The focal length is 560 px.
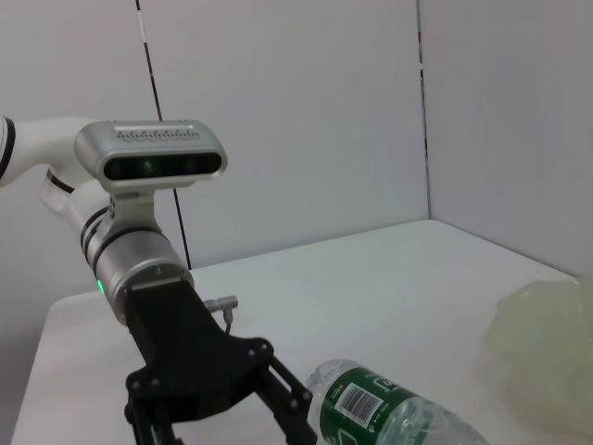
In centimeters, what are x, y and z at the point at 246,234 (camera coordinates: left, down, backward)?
(8.6, 1.6, -86.8)

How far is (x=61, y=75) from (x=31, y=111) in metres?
0.06

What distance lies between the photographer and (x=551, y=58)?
61.5 centimetres

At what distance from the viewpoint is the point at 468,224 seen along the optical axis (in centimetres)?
84.1

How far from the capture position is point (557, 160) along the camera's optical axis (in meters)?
0.64

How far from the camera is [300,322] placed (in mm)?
625

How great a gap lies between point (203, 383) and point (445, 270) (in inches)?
18.83

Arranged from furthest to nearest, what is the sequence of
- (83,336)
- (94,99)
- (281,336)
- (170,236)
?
(170,236) > (94,99) > (83,336) > (281,336)

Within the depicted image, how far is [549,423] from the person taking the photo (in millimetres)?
416

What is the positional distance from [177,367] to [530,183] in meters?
0.53

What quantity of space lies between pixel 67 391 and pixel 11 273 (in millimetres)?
313

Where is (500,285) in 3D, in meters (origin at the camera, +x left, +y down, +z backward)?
(-0.231, 0.071, -0.658)

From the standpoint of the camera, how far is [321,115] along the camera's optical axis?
0.85m

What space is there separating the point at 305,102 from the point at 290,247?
0.744 feet

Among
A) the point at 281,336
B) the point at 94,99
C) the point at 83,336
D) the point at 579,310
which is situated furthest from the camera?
the point at 94,99

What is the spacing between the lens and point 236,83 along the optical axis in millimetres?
803

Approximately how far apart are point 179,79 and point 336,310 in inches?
15.41

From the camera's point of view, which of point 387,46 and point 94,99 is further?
point 387,46

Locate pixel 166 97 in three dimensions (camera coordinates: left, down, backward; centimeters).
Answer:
(19.0, -17.6, -78.4)

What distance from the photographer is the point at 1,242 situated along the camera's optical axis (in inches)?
30.27

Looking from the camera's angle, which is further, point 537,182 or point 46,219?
point 46,219

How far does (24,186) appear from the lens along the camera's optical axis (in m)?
0.76

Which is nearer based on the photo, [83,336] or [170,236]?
[83,336]
